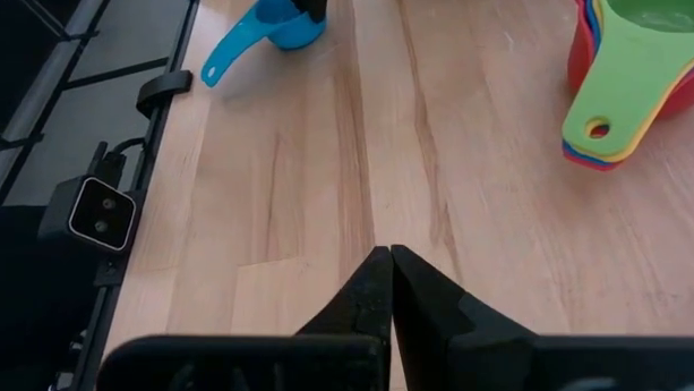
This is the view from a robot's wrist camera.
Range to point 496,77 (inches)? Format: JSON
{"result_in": 10.6}
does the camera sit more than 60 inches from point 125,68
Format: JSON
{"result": true}
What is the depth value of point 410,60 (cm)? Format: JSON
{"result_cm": 29.9}
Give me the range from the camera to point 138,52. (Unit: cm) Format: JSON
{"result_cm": 211.1}
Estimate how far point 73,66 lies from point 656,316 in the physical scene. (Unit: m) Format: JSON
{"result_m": 2.874}
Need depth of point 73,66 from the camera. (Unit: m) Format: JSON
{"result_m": 2.233}
